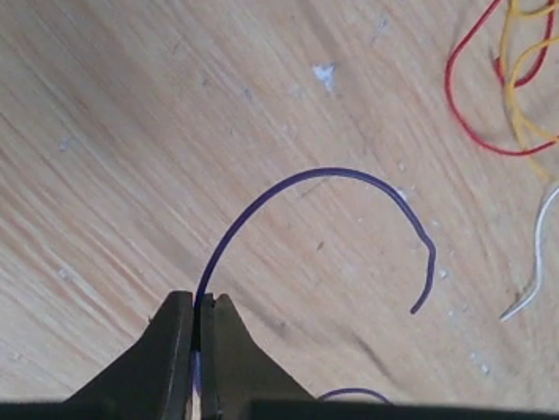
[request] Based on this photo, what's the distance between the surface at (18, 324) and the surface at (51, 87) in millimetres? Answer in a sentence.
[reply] The 3D distance between the surface at (18, 324) and the surface at (51, 87) comes to 70 millimeters.
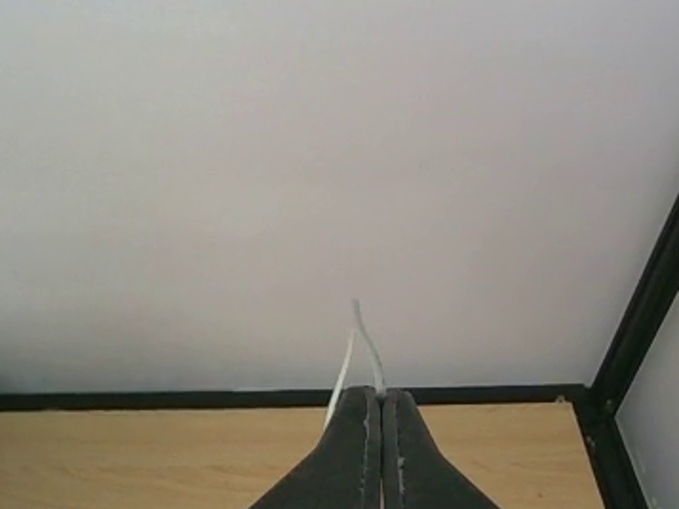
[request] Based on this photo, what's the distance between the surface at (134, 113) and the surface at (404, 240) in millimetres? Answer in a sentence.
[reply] The 3D distance between the surface at (134, 113) and the surface at (404, 240) comes to 261 millimeters.
